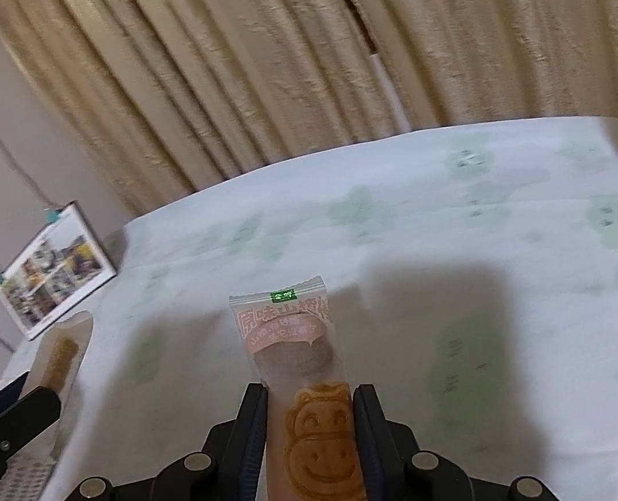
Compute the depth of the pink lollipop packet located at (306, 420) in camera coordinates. From where the picture was taken, the pink lollipop packet located at (306, 420) is about 10.7 cm away.
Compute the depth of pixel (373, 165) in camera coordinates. From where the picture was taken, pixel (373, 165) is about 34.6 cm away.
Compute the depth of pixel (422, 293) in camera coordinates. From where the picture was taken, pixel (422, 293) is about 21.4 cm away.
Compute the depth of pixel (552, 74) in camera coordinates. From where the picture was taken, pixel (552, 74) is about 52.2 cm away.
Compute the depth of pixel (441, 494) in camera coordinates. From where the picture was taken, pixel (441, 494) is about 5.7 cm away.
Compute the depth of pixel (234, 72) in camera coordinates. From where the picture was taken, pixel (234, 72) is about 74.0 cm away.
